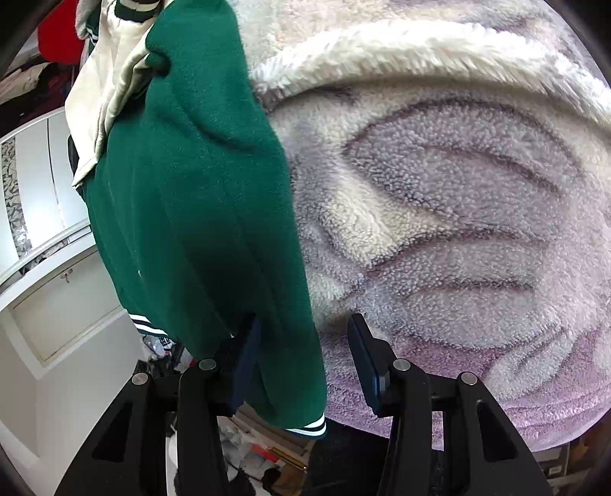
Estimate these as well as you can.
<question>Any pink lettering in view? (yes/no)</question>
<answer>No.</answer>
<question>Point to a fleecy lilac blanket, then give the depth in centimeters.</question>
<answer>(458, 213), 7.9 cm</answer>
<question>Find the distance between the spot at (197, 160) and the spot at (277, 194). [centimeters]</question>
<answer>About 4.4 cm, straight-line.</answer>
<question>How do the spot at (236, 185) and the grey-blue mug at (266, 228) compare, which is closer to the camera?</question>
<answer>I can't find the grey-blue mug in this picture.</answer>
